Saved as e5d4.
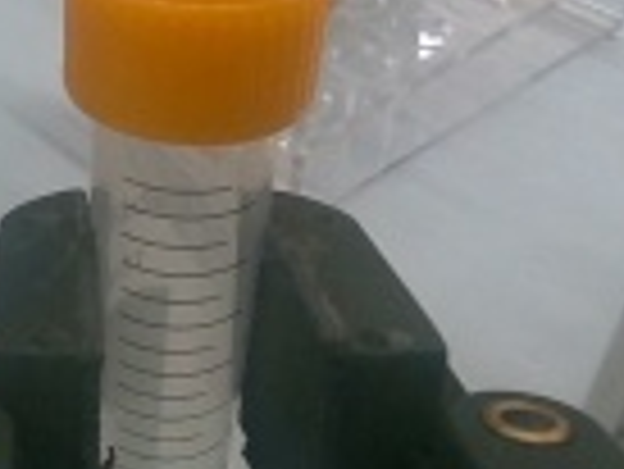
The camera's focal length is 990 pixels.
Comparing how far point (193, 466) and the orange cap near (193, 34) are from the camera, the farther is point (193, 466).
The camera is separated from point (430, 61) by 277 millimetres.
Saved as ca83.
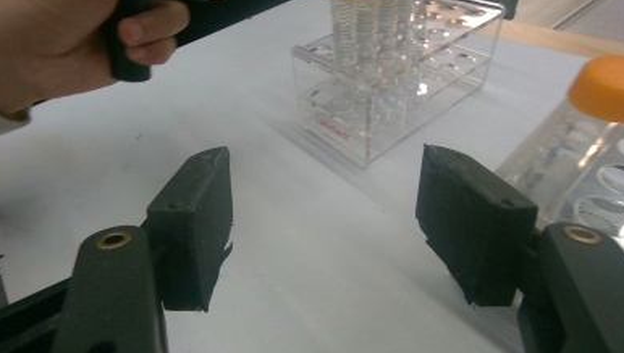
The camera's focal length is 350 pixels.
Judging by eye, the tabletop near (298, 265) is 213 millimetres from the camera.
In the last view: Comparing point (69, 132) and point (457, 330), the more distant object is point (69, 132).
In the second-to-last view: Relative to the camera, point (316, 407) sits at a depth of 78 millimetres.
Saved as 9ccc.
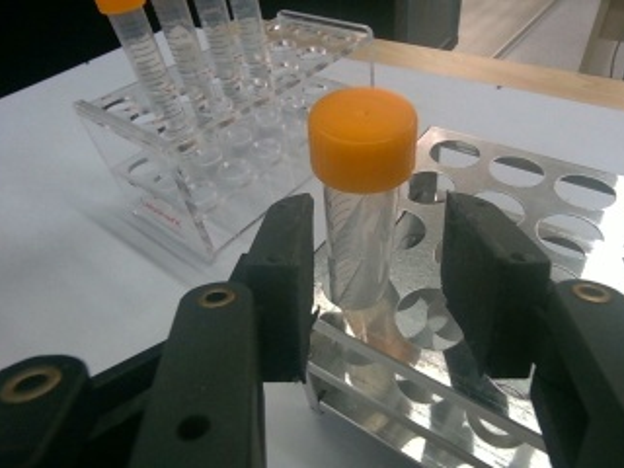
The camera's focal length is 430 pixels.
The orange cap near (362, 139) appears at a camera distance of 74 millimetres.
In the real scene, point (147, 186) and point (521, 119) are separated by 255 millimetres, point to point.
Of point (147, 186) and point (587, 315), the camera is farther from point (147, 186).
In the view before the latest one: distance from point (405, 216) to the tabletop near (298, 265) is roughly 77 millimetres
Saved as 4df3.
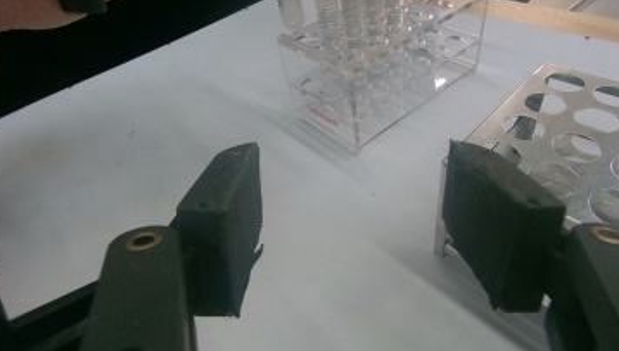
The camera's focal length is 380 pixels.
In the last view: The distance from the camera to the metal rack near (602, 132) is 158 millimetres.
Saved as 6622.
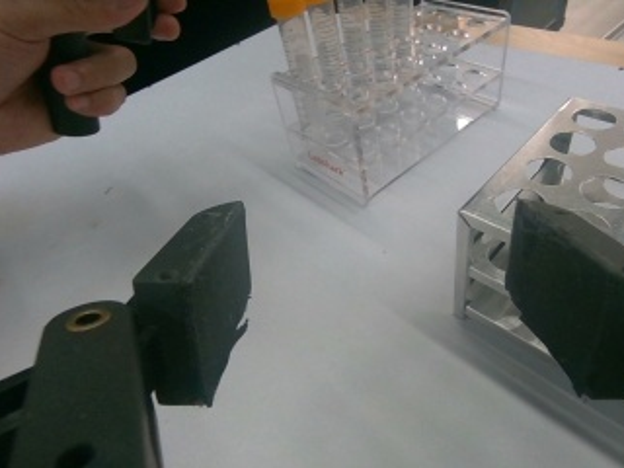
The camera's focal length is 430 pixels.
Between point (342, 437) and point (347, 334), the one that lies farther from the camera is point (347, 334).
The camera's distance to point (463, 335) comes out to 202 millimetres.
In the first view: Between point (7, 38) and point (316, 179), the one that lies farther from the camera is point (7, 38).
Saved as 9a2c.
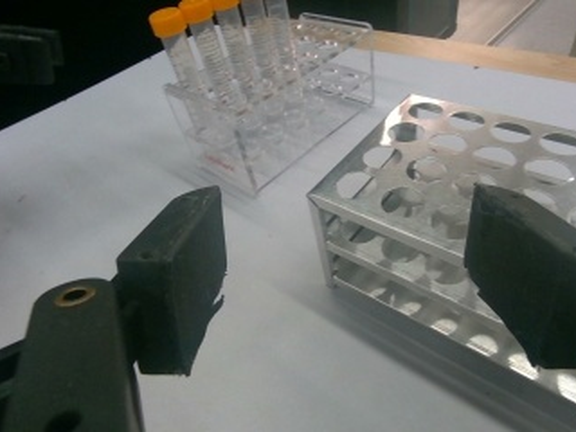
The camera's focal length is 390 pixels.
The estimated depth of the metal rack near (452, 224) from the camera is 150 millimetres.
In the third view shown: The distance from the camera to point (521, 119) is 296 millimetres.
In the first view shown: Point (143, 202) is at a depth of 74 millimetres.
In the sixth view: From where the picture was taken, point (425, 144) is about 189 millimetres away.
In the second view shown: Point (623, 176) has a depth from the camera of 146 millimetres.
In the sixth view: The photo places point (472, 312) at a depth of 155 millimetres.
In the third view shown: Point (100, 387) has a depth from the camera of 66 millimetres.
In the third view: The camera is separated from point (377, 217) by 87 millimetres.
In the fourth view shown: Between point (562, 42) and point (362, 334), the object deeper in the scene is point (562, 42).
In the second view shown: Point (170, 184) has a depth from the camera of 82 millimetres.
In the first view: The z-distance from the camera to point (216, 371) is 90 millimetres.
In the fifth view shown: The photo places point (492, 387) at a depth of 183 millimetres.
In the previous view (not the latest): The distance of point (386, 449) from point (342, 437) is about 20 millimetres.
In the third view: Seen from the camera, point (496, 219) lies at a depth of 83 millimetres.
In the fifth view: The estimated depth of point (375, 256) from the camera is 249 millimetres.
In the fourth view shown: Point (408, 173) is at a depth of 261 millimetres.
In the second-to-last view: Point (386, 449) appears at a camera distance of 174 millimetres.
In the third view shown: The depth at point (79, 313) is 221 millimetres.
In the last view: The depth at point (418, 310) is 190 millimetres.
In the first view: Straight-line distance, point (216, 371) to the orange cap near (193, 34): 36 millimetres.
